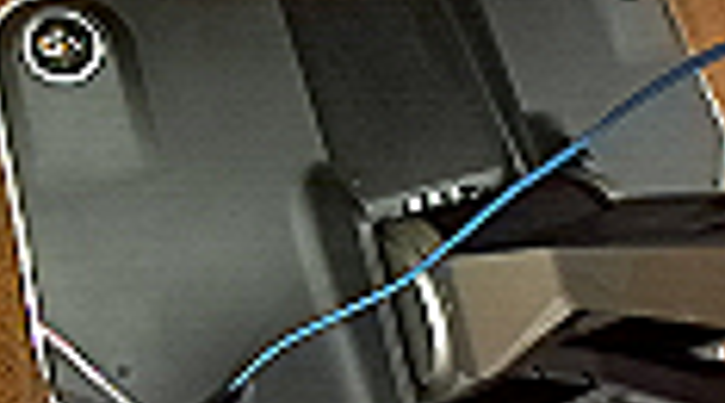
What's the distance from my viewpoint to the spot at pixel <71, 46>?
Around 15.2 inches
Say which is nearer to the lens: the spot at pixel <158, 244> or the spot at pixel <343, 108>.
The spot at pixel <158, 244>
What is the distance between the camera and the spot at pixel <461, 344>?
Around 13.4 inches
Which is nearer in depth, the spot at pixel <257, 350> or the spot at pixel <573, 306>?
The spot at pixel <573, 306>
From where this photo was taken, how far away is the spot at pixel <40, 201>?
Around 14.7 inches
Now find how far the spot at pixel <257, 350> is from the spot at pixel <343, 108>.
Around 8.4 inches
